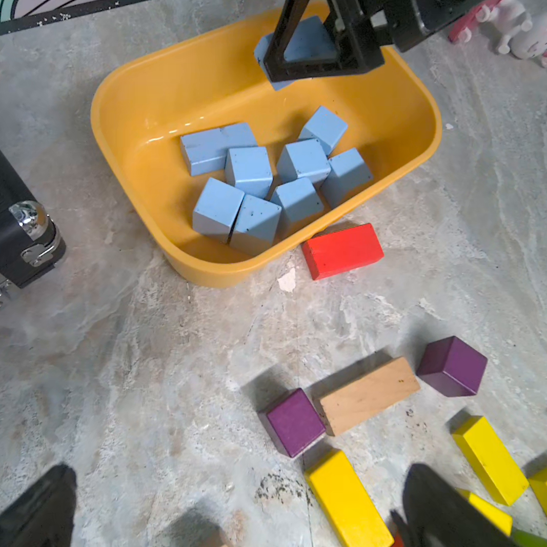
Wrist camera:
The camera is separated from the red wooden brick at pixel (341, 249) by 279 mm.
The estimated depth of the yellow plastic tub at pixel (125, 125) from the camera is 268 mm.
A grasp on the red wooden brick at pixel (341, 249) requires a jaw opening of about 31 mm.
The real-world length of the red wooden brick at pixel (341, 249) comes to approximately 63 mm.
